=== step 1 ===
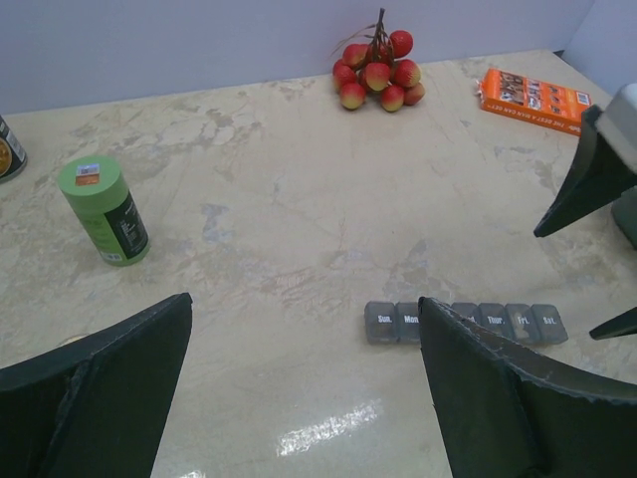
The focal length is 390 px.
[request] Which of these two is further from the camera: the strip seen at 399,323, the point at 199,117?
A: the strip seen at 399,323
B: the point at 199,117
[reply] B
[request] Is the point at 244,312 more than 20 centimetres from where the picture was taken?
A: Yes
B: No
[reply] A
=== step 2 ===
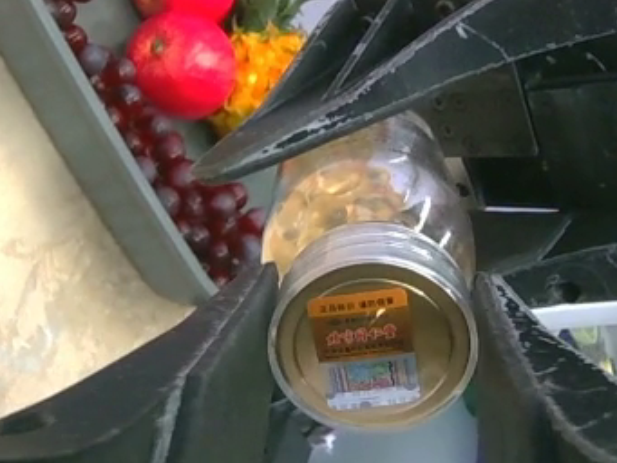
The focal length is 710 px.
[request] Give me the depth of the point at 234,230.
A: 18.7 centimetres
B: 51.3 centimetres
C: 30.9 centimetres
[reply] B
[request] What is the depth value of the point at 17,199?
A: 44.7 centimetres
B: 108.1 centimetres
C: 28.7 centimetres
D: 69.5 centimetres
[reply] A
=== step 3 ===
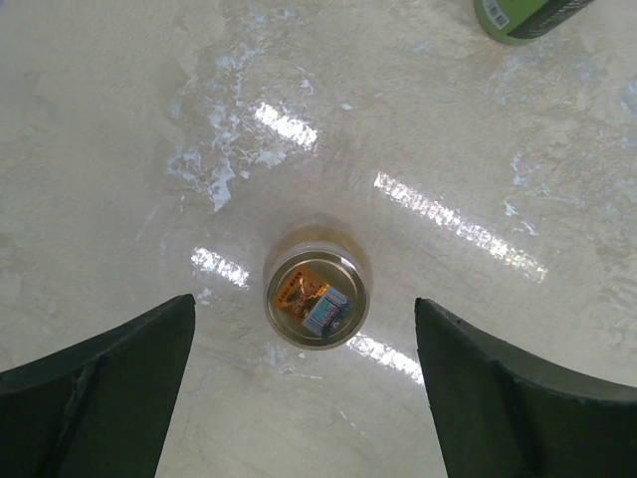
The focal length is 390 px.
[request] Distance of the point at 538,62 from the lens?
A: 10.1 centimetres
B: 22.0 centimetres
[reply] B
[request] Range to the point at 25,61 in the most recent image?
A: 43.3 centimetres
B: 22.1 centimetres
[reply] B
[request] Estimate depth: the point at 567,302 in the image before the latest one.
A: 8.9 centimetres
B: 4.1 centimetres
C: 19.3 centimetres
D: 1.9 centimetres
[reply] C
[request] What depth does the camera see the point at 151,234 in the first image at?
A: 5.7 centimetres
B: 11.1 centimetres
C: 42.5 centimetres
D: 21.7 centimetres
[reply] C
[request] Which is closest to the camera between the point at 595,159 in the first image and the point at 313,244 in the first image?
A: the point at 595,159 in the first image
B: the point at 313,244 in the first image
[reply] A
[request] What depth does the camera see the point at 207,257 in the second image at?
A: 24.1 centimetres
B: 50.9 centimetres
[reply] B
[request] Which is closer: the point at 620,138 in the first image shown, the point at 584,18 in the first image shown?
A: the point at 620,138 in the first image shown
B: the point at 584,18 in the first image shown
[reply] A
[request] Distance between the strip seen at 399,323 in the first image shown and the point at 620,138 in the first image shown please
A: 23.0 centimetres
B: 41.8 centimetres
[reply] A
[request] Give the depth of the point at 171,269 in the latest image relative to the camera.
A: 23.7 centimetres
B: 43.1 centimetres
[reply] A
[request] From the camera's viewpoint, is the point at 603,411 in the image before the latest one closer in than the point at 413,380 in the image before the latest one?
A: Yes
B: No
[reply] A
